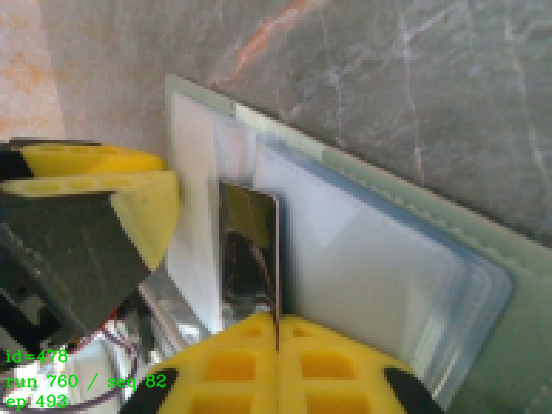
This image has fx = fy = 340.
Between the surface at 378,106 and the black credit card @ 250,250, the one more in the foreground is the surface at 378,106.
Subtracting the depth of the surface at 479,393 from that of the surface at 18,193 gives 4.4 cm.
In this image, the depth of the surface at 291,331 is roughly 8.0 cm.
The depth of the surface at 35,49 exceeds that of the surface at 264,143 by 41.6 cm.
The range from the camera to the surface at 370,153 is 7.4 cm.
